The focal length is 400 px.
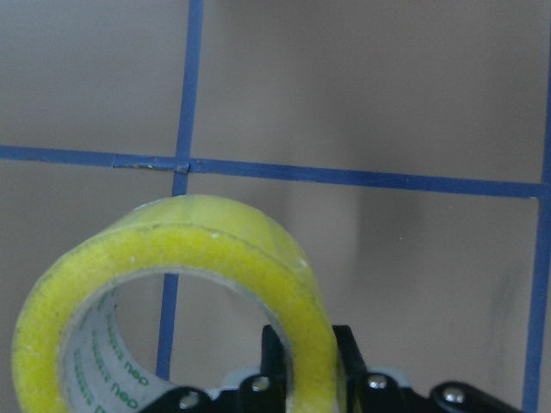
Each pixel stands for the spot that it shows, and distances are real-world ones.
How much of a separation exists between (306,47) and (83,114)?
0.165 metres

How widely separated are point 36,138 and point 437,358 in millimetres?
318

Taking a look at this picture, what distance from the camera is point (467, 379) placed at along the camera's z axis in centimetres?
26.1

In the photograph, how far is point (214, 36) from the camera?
0.278 metres

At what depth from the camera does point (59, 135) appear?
288mm

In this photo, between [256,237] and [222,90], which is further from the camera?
[222,90]

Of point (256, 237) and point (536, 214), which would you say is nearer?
point (256, 237)

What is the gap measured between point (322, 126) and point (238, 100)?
6.1 cm

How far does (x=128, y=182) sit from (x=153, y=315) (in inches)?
3.73

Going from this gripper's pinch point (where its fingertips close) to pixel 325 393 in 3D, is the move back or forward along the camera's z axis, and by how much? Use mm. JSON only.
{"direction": "back", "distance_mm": 23}

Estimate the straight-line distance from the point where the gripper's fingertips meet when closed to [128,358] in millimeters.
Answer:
86

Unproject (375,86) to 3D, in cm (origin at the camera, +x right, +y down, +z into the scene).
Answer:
(6.6, -8.1, 26.8)

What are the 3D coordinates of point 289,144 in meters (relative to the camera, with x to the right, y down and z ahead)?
(0.008, -0.043, 0.273)

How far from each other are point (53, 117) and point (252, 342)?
0.214 m

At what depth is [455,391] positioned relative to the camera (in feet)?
0.341

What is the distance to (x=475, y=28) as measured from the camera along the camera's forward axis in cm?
26.3

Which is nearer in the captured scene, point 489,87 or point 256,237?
point 256,237

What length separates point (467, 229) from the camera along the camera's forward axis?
0.262 m

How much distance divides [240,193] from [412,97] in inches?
5.19

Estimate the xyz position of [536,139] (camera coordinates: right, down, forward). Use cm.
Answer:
(16.9, -4.3, 25.9)

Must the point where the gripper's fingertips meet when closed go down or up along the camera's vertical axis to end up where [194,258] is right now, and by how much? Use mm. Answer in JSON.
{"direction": "up", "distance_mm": 41}

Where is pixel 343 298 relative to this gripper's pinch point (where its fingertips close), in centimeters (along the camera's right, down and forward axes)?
(3.3, 0.4, 10.8)

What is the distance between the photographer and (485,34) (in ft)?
0.862

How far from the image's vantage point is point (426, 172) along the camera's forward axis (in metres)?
0.265

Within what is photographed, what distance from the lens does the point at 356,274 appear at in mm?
268
